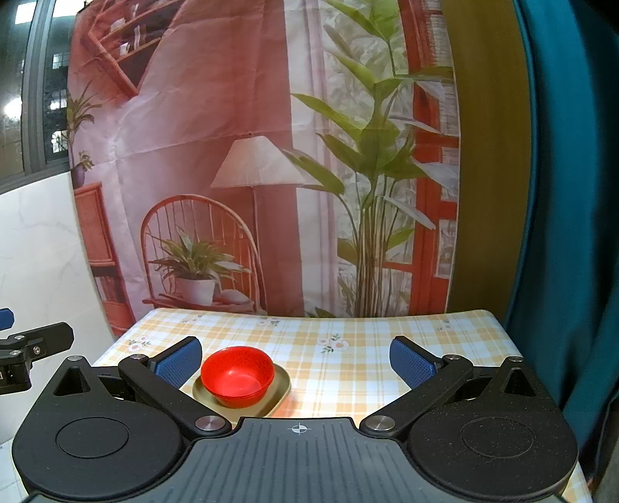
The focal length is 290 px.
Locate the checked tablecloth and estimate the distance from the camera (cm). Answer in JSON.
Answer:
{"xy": [348, 364], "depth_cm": 57.0}

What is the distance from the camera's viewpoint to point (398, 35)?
0.483 metres

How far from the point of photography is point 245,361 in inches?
20.28

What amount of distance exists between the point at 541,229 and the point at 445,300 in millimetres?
342

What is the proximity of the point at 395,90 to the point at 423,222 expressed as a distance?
32.8 centimetres

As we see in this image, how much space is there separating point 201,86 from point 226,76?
0.077m

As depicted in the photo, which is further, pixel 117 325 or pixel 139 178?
pixel 117 325

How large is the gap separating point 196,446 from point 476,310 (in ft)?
2.722

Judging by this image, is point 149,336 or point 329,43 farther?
point 149,336

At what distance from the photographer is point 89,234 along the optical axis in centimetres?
89.8

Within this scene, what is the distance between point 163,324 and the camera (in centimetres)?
75.4

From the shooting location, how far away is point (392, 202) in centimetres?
65.6

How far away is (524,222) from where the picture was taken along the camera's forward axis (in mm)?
606

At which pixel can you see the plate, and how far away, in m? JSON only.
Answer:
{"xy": [281, 387], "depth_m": 0.485}

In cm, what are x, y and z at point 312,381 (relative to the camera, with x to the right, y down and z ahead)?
(2.5, 21.4, 53.2)

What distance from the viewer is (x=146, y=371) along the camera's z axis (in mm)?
76

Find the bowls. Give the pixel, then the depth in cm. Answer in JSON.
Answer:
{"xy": [238, 375], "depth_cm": 51.1}

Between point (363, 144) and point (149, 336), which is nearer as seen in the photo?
point (363, 144)

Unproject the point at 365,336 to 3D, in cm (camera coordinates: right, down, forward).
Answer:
(15.5, 15.3, 65.2)

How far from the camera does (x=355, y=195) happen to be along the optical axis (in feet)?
2.194
